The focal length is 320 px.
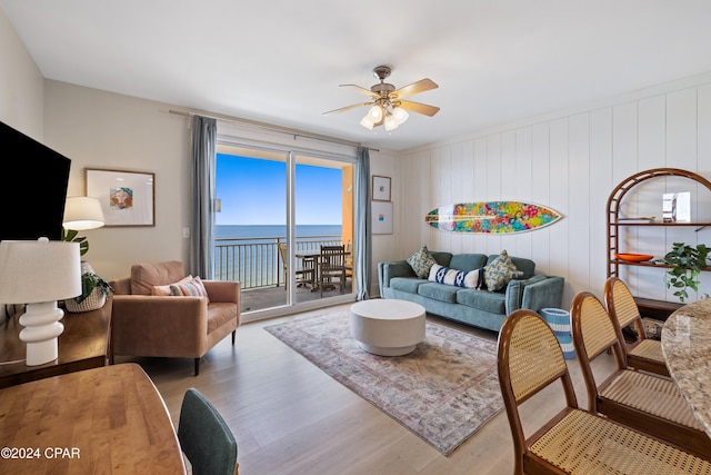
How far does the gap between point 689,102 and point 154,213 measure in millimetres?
5526

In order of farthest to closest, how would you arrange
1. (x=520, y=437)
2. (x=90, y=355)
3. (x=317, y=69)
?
1. (x=317, y=69)
2. (x=90, y=355)
3. (x=520, y=437)

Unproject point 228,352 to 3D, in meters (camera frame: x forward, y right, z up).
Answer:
(3.26, -1.29, -1.16)

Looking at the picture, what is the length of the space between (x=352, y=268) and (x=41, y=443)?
4.98 metres

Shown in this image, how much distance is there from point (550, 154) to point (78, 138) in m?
5.23

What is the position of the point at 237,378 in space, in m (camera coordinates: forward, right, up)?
(2.70, -0.99, -1.18)

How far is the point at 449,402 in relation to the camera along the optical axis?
2340 millimetres

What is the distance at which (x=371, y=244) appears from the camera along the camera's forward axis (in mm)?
5574

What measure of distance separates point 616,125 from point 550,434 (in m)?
3.71

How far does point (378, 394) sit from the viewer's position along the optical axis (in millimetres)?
2455

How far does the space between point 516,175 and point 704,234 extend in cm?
191

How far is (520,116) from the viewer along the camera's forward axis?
4.10m

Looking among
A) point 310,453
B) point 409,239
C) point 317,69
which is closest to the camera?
point 310,453

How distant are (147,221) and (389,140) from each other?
3650 mm

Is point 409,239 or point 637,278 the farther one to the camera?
point 409,239

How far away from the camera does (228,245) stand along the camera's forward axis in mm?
6043

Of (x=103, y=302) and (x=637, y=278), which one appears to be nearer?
(x=103, y=302)

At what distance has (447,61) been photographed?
2748 millimetres

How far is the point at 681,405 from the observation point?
1.20m

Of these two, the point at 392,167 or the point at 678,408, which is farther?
the point at 392,167

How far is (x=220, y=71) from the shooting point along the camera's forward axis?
2.93 meters

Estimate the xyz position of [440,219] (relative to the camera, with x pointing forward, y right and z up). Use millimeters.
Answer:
(5289, 1397, 292)

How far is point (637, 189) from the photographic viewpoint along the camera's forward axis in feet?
11.1
